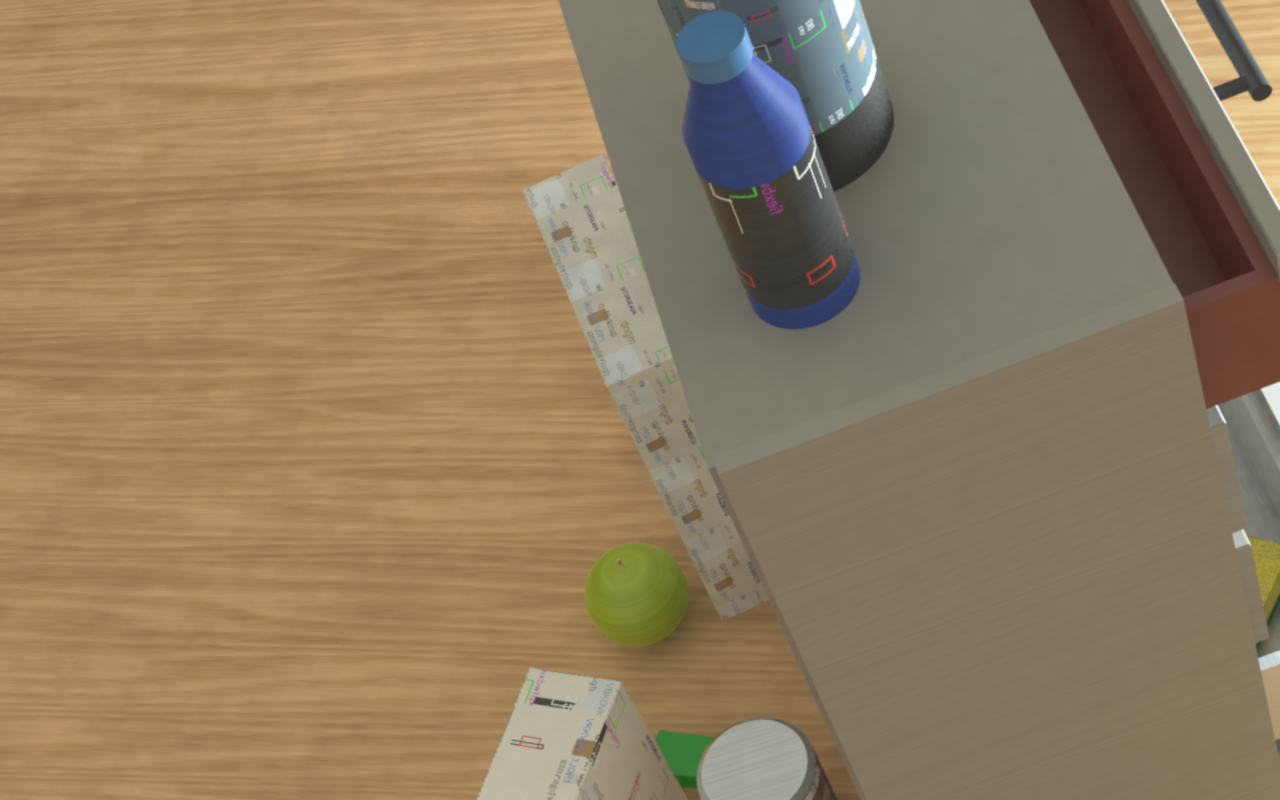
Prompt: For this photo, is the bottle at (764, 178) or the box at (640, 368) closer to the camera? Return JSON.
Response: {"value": "bottle"}

